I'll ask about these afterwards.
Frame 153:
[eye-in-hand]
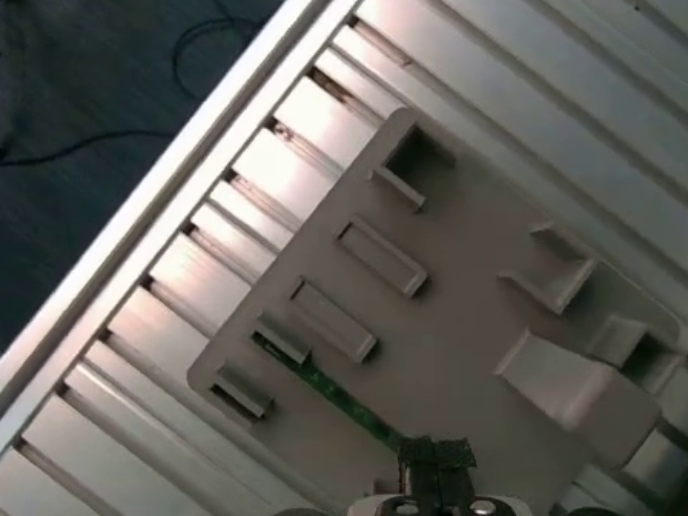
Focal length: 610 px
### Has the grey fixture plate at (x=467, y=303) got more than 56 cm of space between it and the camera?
no

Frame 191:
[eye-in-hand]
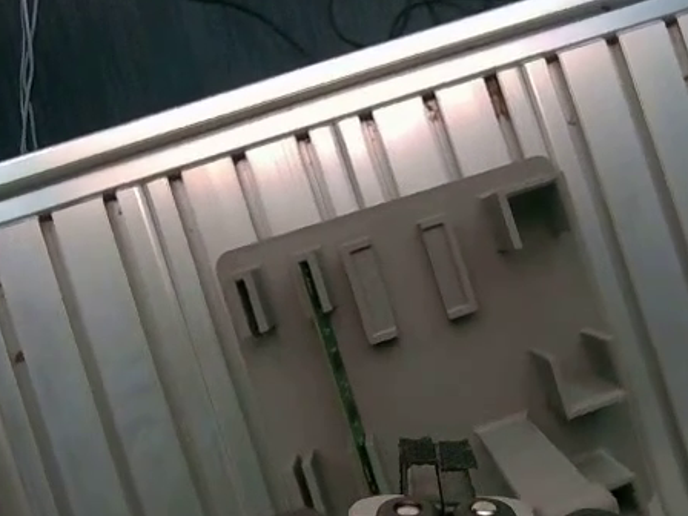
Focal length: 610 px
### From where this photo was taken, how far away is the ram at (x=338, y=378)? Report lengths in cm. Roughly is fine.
34

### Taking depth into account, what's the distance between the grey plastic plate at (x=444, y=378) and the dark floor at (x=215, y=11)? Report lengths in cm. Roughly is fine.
106

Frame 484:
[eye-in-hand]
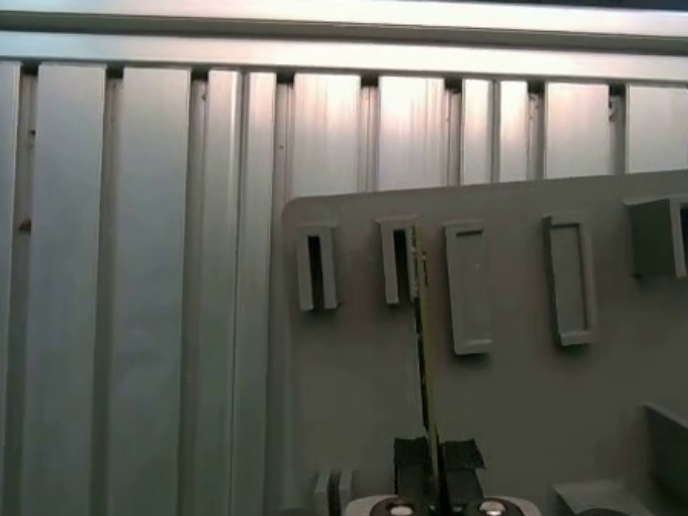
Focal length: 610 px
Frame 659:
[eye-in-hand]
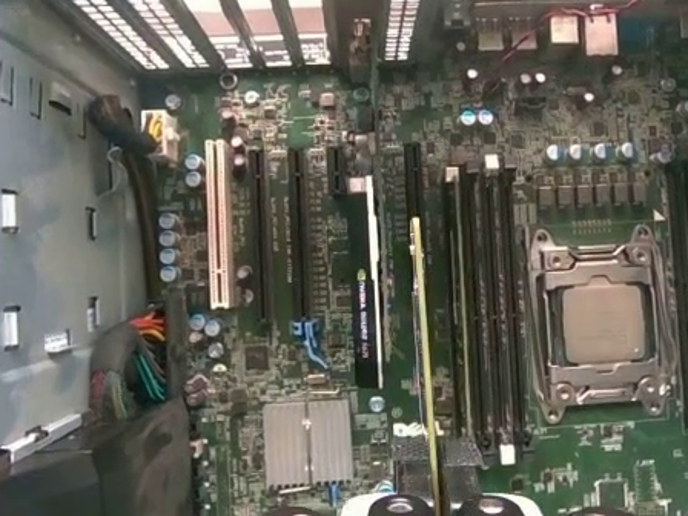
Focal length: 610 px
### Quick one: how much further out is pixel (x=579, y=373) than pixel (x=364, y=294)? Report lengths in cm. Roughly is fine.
6

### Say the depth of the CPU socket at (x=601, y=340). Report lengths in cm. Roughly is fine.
31

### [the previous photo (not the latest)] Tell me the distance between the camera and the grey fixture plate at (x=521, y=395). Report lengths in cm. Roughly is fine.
27

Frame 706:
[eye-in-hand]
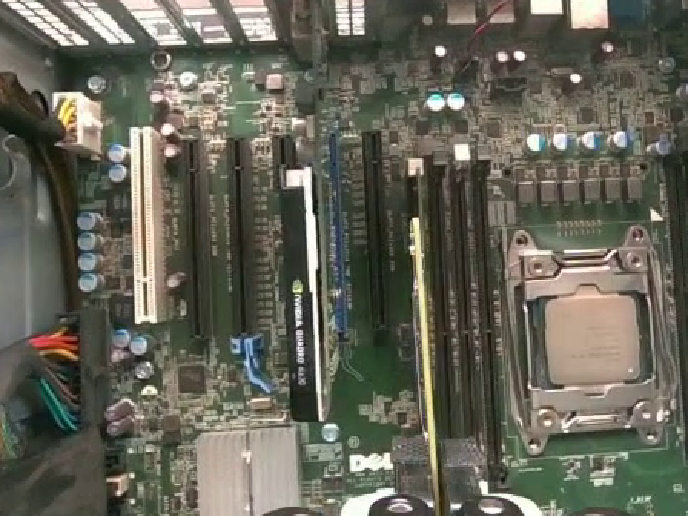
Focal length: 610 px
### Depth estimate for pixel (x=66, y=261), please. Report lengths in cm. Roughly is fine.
28

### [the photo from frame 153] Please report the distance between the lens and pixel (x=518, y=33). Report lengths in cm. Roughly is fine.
36

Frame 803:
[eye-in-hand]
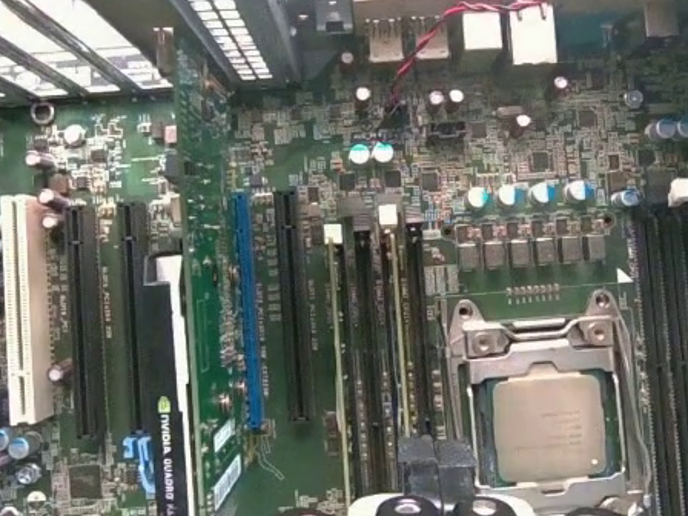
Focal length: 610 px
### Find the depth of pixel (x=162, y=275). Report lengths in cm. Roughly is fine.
18

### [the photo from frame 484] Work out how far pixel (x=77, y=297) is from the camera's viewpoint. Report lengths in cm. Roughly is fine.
29

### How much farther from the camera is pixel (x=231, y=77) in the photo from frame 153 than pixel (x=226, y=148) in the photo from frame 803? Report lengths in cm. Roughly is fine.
14

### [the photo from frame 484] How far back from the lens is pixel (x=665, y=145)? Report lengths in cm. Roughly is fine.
28

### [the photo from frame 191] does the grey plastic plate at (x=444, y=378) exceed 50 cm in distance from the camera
no

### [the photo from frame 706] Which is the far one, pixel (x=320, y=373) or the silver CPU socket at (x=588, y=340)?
silver CPU socket at (x=588, y=340)

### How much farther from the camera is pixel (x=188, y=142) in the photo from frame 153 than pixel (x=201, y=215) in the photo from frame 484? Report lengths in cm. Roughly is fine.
8

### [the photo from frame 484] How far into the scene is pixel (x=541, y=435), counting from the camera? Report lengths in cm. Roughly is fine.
27

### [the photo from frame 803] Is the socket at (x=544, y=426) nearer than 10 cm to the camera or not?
no

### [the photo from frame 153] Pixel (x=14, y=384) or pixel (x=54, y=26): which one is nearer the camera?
pixel (x=14, y=384)

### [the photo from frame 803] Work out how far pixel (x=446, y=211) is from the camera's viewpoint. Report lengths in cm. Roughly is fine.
24

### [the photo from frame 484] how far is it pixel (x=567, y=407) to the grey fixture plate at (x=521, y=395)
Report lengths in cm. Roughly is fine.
2

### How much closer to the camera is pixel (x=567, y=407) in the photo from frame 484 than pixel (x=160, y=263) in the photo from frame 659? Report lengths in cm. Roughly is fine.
5

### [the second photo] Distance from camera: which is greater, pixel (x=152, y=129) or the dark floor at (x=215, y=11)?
dark floor at (x=215, y=11)

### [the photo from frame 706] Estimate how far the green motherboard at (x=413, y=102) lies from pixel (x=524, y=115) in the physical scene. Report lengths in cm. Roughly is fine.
5

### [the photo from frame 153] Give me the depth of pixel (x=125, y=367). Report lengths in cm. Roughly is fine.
37

